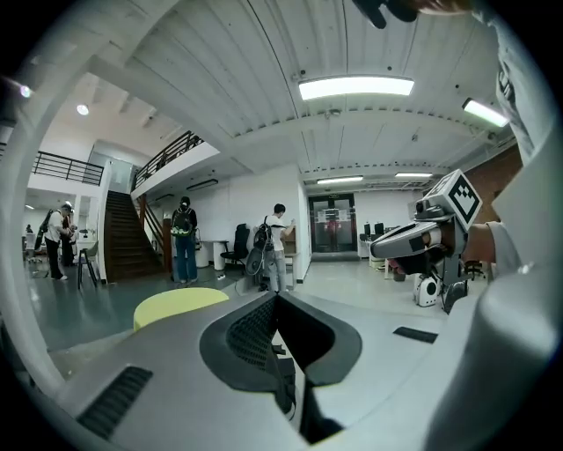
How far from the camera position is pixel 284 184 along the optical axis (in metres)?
3.126

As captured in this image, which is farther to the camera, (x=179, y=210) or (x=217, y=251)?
(x=217, y=251)

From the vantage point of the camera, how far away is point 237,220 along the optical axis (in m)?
3.502

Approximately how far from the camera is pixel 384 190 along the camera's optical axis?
4.418 metres

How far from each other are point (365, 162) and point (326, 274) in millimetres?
3212

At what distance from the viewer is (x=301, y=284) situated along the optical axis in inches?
113.14

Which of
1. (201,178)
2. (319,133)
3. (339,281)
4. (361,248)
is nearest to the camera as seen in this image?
(319,133)

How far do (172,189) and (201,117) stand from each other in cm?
383.5

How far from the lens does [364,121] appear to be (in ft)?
4.838

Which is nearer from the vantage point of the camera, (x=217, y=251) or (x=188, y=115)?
(x=188, y=115)

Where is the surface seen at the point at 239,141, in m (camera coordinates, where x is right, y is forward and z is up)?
(-0.703, 2.058, 1.489)

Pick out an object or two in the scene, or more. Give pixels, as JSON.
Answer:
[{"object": "staircase", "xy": [122, 240]}]

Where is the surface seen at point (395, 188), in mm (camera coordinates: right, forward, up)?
(4461, 4052, 1452)

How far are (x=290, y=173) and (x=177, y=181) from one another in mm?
3595

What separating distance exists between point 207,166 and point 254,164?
4.204 ft

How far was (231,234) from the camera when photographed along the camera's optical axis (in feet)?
11.602

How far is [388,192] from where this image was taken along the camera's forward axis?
14.318 feet

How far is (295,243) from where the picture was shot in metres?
2.882
